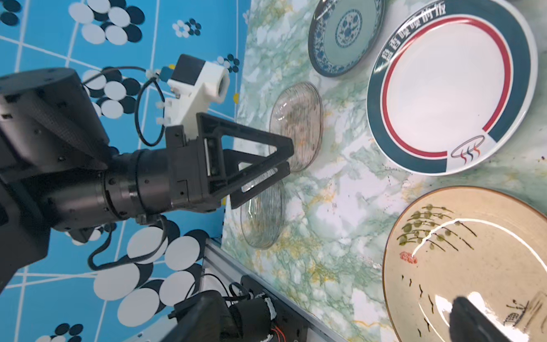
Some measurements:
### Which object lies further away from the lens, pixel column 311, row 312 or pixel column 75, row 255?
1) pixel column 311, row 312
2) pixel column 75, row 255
2

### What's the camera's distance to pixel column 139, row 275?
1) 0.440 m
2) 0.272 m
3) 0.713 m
3

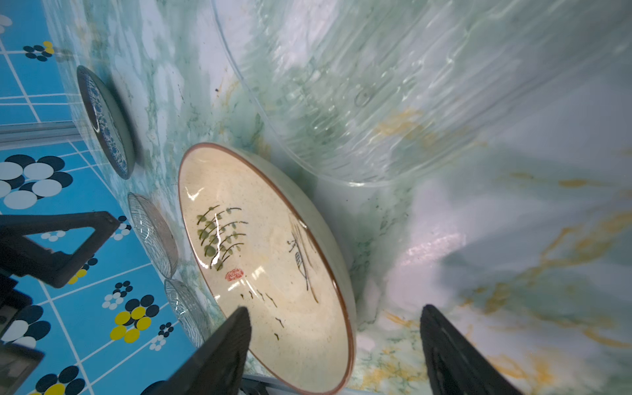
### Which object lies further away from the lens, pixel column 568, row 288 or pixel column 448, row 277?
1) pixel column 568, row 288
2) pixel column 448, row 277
2

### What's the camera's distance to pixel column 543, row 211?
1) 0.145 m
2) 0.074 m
2

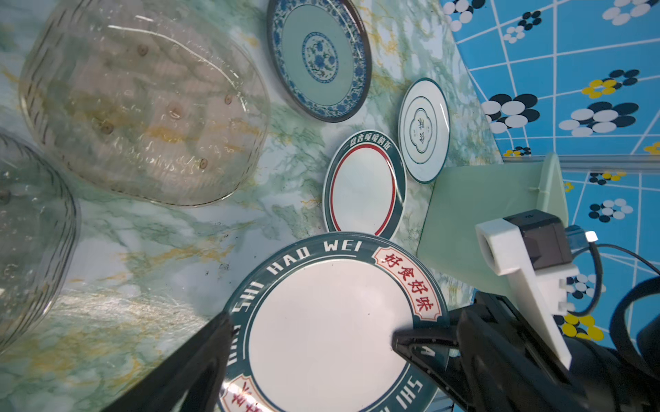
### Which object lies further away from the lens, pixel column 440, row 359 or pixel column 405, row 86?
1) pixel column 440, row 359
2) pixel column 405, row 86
2

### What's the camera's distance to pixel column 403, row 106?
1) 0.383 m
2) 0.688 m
1

